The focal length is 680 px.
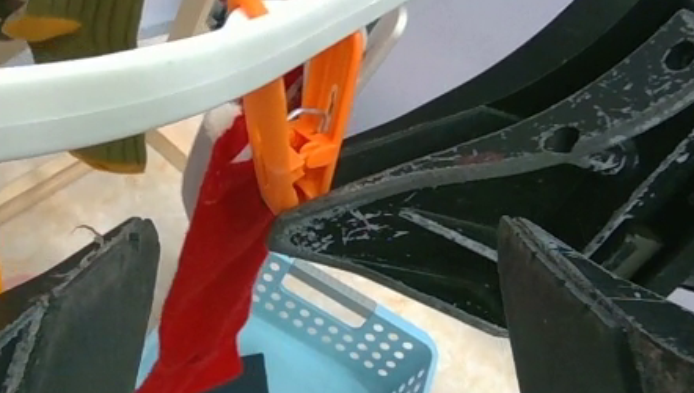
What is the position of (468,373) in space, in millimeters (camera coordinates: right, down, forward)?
(122, 176, 700)

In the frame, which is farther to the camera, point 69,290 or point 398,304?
point 398,304

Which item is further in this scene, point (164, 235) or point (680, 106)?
point (164, 235)

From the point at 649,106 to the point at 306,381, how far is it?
499 millimetres

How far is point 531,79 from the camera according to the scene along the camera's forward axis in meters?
0.182

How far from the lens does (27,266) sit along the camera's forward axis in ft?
1.848

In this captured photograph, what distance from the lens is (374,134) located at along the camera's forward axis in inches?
7.37

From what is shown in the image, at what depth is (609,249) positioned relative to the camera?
177mm

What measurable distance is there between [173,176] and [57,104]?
607 millimetres

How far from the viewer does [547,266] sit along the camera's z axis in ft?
0.381

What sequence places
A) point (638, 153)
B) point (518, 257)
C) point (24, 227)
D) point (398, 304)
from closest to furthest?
point (518, 257) < point (638, 153) < point (24, 227) < point (398, 304)

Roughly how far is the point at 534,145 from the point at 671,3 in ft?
0.172

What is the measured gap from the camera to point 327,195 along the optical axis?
17.6 centimetres

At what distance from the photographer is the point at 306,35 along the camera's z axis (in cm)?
13.9

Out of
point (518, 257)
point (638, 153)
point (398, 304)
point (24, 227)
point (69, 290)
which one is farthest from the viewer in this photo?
point (398, 304)

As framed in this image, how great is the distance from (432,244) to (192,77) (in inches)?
3.73

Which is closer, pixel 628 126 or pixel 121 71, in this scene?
pixel 121 71

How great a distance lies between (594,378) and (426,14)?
704 millimetres

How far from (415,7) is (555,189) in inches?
24.42

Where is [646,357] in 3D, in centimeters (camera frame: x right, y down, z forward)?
(3.5, 1.9, 8.2)

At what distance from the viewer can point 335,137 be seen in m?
0.175

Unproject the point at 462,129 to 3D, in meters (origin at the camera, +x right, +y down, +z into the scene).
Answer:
(0.031, -0.018, 0.182)

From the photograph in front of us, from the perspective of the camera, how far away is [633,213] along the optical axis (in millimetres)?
172
